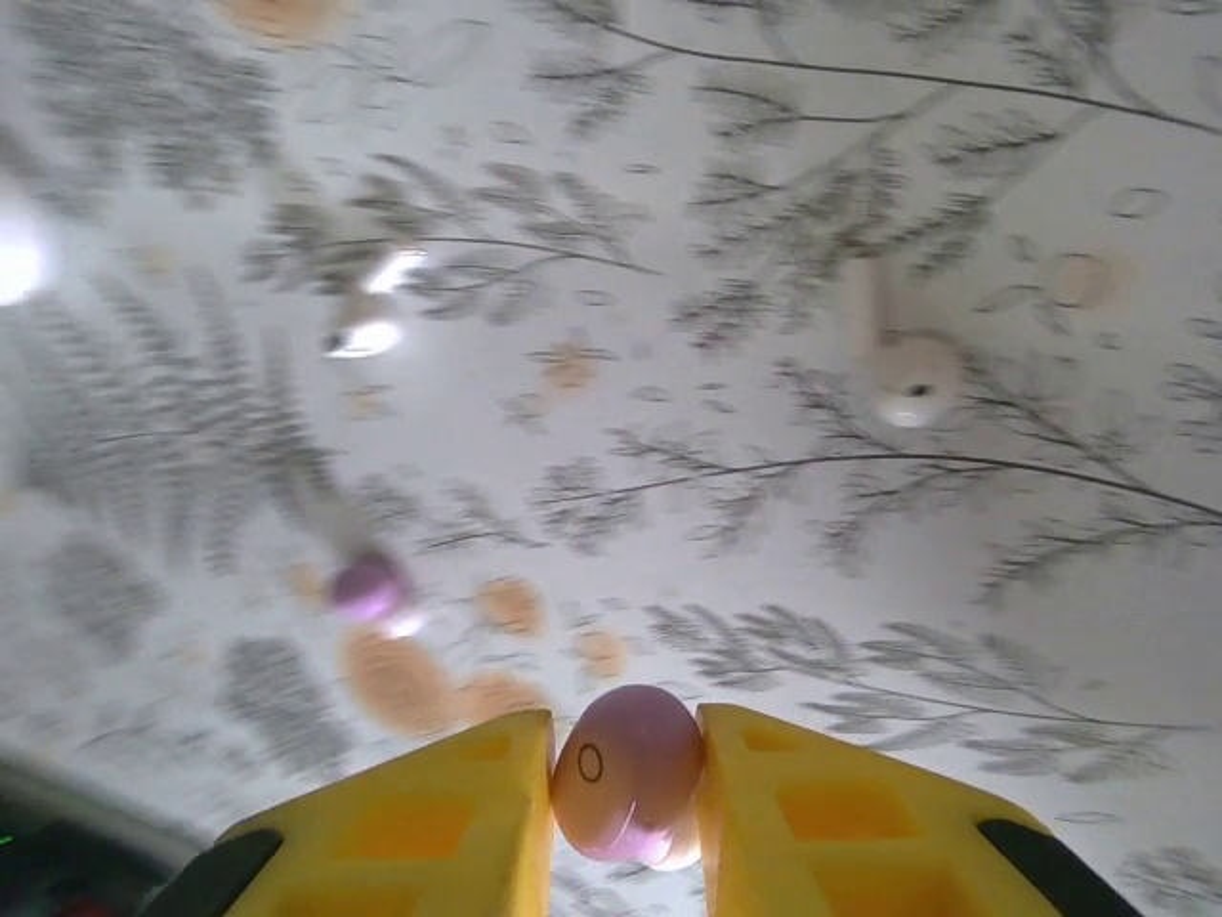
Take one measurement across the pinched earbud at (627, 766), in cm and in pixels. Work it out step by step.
Physical size ≈ 1.9 cm
Opposite edges: (624, 862), (631, 687)
Apparent size = √((631 - 624)² + (862 - 687)²) = 175 px
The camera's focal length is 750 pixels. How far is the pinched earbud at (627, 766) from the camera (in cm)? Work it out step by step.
Distance = focal length × physical size / apparent size = 750 × 1.9 / 175 = 8.1 cm
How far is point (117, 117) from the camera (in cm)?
19.1
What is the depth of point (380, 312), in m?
0.176
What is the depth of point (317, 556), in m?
0.221
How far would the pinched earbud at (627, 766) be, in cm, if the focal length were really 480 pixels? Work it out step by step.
Distance = focal length × physical size / apparent size = 480 × 1.9 / 175 = 5.2 cm
